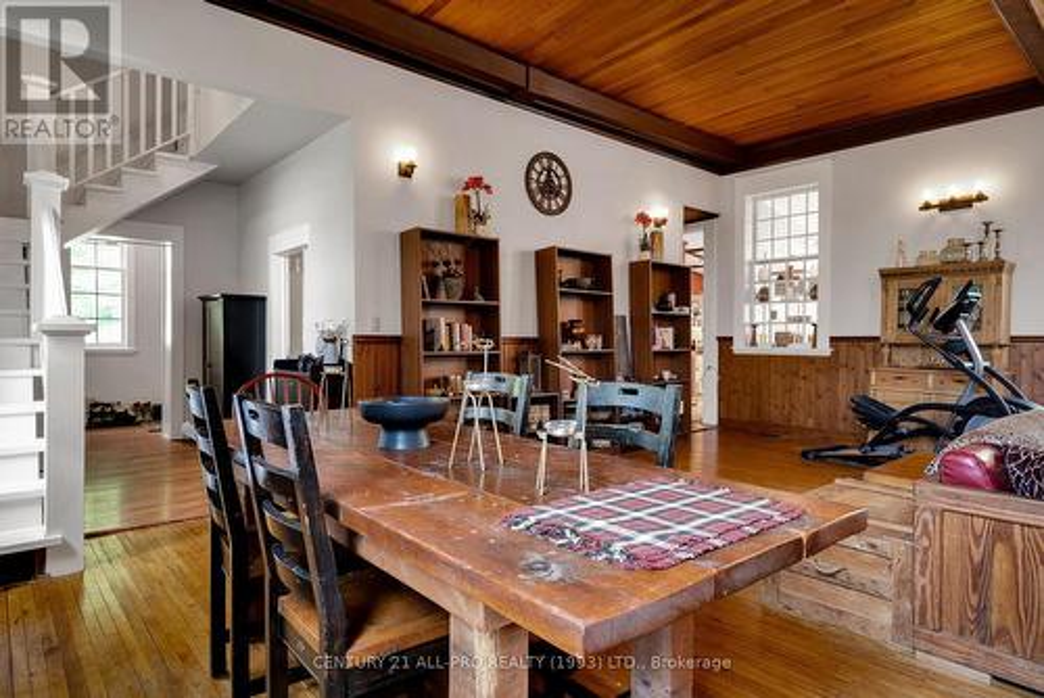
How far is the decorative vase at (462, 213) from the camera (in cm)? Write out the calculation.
Endpoints: (462, 193), (463, 233)
Physical size ≈ 32.1 cm
Size in the image = √((463 - 462)² + (233 - 193)²) = 40 px
Focal length ≈ 580 px
Depth = focal length × physical size / size in the image = 580 × 32.1 / 40 = 465.4 cm
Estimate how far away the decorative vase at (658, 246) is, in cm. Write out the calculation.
Endpoints: (657, 228), (657, 260)
Physical size ≈ 33.8 cm
Size in the image = 260 - 228 = 32 px
Depth = focal length × physical size / size in the image = 580 × 33.8 / 32 = 612.6 cm
